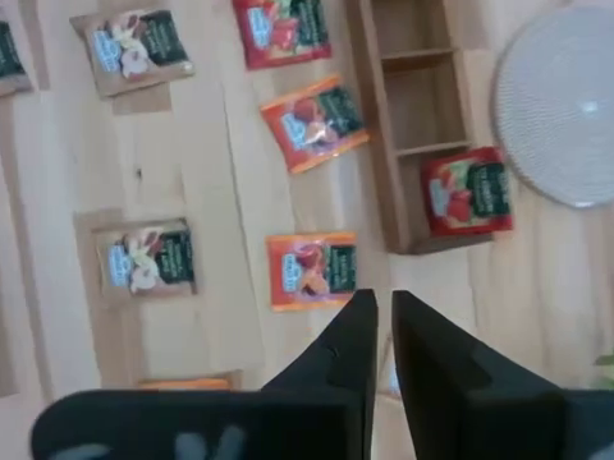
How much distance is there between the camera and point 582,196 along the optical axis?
38.7 cm

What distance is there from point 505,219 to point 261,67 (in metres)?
0.240

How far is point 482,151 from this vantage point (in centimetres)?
31.3

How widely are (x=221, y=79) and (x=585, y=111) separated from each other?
349 mm

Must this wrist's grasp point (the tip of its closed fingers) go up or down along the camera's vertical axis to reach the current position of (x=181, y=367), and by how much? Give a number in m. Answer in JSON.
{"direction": "down", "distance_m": 0.097}

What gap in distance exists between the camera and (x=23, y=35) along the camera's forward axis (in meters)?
0.349

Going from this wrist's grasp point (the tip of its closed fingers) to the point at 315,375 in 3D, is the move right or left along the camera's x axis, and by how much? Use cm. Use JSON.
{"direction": "left", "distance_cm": 1.9}

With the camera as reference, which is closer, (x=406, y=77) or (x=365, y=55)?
(x=365, y=55)

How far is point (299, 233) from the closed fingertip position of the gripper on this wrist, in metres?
0.262

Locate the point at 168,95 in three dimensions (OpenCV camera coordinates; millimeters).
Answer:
(-116, -113, 359)

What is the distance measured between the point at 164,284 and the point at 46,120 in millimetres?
161

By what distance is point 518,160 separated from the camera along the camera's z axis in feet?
1.251

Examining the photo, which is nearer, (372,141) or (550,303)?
(372,141)

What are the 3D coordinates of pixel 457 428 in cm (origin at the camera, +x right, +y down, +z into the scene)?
(2.2, 3.0, 6.0)

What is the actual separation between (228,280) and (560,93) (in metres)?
0.362

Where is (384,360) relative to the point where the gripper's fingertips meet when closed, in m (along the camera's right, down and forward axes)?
(0.051, 0.101, 0.268)

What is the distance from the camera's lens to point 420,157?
366mm

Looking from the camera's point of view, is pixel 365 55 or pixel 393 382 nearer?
pixel 365 55

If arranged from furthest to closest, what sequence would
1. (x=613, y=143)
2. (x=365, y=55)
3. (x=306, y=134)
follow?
(x=613, y=143), (x=306, y=134), (x=365, y=55)

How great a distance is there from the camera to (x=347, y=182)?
373 millimetres

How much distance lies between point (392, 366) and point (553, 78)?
1.043 ft

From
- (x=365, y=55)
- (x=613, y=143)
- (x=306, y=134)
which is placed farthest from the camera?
(x=613, y=143)

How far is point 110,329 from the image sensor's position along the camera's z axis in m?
0.355

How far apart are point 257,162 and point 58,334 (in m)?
0.214

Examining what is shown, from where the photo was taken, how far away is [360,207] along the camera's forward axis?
374mm

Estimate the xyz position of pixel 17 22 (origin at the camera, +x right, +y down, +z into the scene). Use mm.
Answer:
(-228, -165, 349)

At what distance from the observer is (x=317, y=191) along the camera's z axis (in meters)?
0.371
